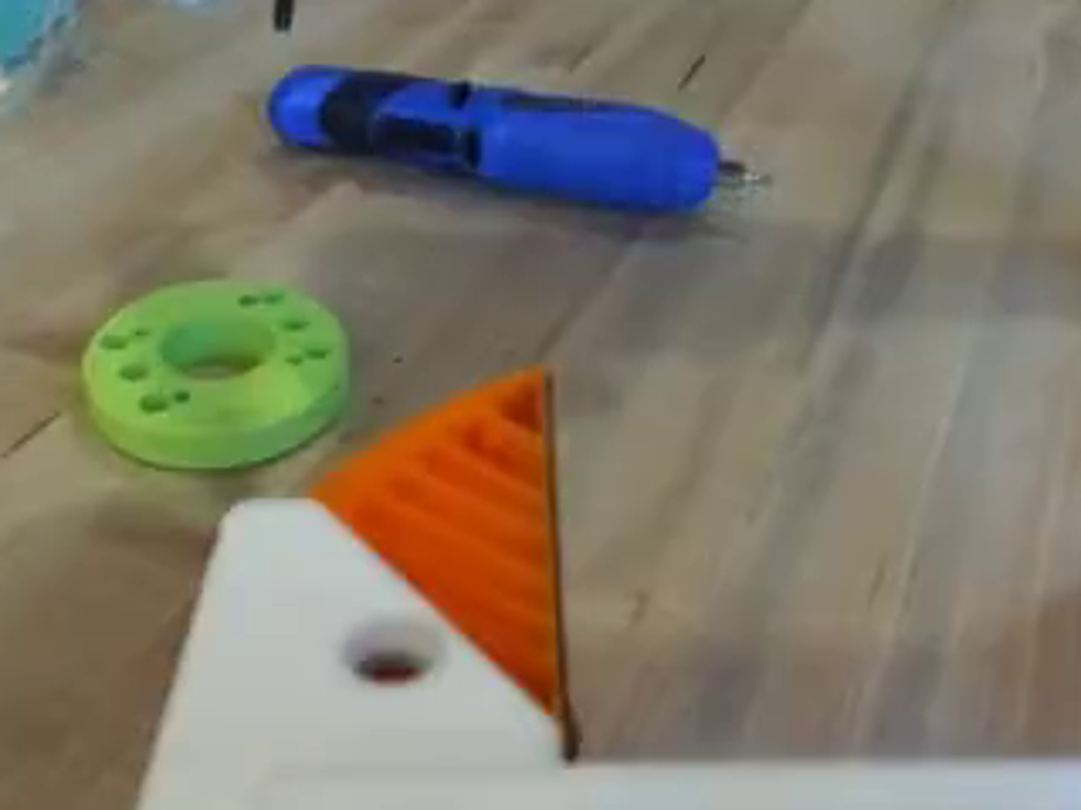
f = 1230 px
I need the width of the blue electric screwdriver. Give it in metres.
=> 0.042
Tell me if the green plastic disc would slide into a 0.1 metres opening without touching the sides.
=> Yes
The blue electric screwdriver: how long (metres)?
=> 0.224
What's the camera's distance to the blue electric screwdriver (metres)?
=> 0.531
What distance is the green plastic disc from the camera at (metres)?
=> 0.444
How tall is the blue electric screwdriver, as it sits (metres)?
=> 0.043
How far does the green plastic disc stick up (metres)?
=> 0.022
